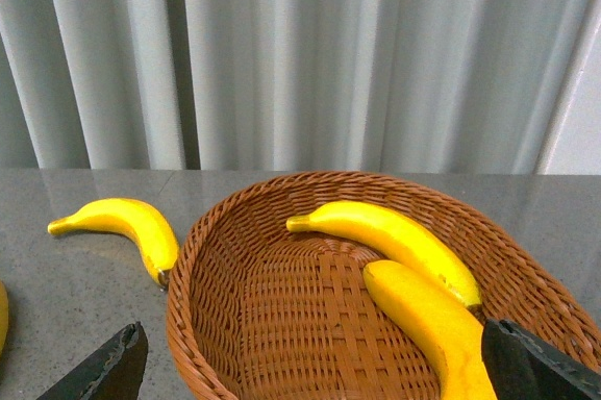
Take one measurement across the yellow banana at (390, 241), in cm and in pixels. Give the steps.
Real size ≈ 15.9 cm
Edges: (315, 209), (473, 277)
Size in the image = sqrt((473 - 315)^2 + (277 - 209)^2) = 172 px
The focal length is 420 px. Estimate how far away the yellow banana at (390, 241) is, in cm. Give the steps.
Distance = focal length * real size / size in the image = 420 * 15.9 / 172 = 38.8 cm
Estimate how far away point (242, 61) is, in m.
0.60
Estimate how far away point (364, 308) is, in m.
0.34
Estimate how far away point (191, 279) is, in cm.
28.6
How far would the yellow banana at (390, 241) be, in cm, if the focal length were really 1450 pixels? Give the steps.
Distance = focal length * real size / size in the image = 1450 * 15.9 / 172 = 134.0 cm
